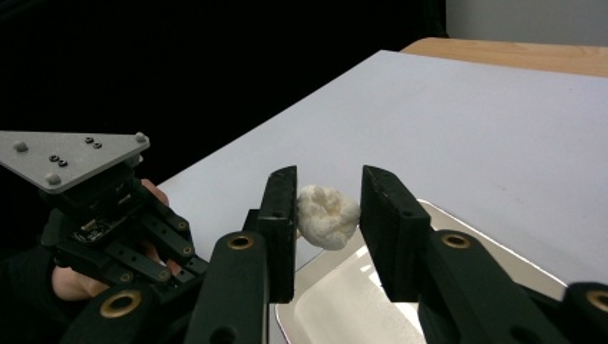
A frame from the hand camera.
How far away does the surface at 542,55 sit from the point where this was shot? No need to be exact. 41 centimetres.
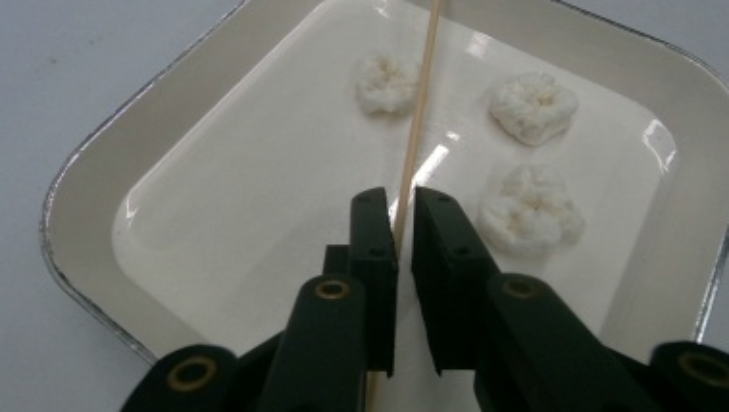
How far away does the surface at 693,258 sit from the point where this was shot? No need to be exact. 10 centimetres.
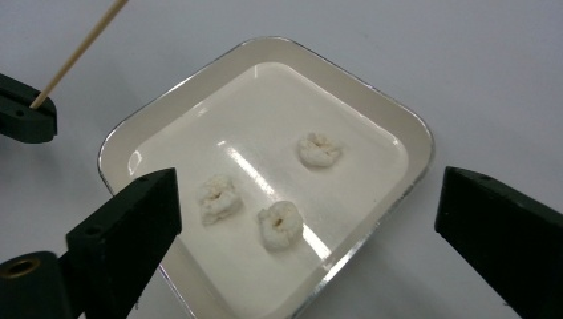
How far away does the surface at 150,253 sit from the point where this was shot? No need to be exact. 7 centimetres.
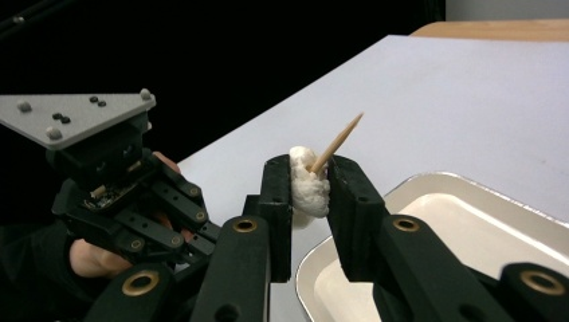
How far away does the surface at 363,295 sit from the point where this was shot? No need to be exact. 19 centimetres.
